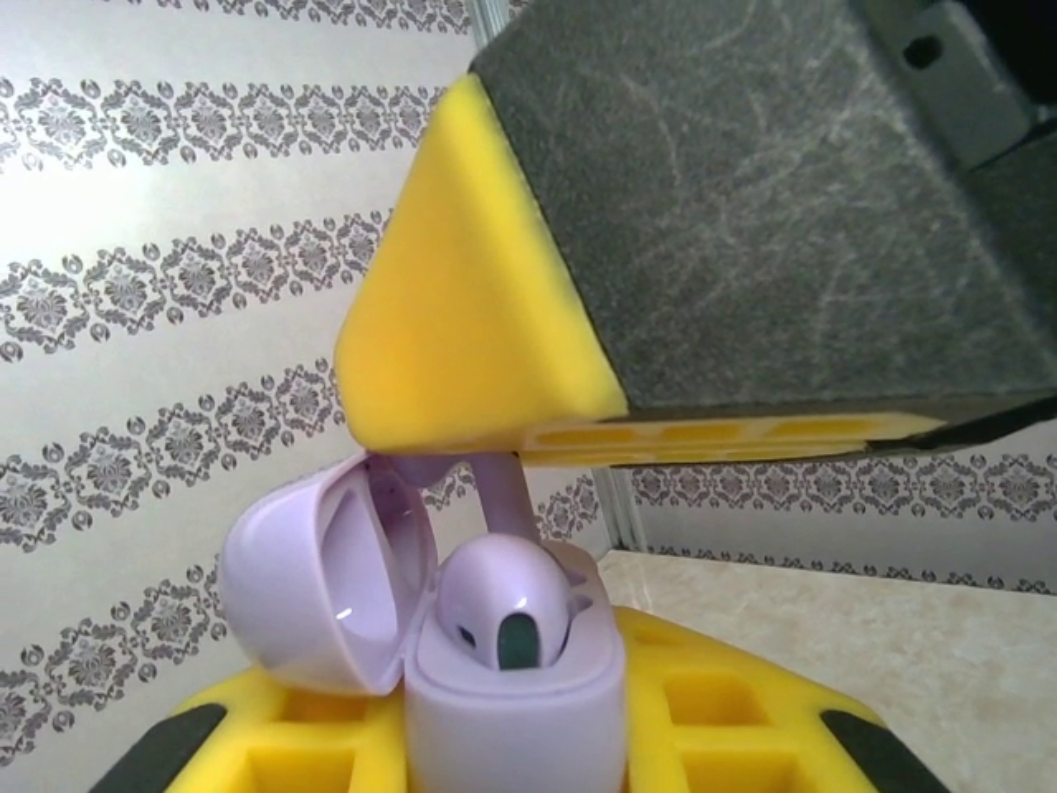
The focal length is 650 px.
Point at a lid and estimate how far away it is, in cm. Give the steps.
Pixel: (309, 557)
Opposite edges: (291, 682), (363, 454)
Size in pixels = sqrt((363 - 291)^2 + (682 - 454)^2) = 239 px
Real size: about 2.5 cm
Depth = focal length * real size / size in pixels = 650 * 2.5 / 239 = 6.8 cm
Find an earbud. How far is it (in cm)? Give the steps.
Pixel: (504, 593)
Opposite edges: (436, 602), (573, 602)
Size in pixels = 573 - 436 = 137 px
Real size: about 1.4 cm
Depth = focal length * real size / size in pixels = 650 * 1.4 / 137 = 6.6 cm
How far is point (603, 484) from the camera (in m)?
0.939
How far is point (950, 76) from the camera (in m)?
0.051
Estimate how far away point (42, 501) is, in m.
0.478
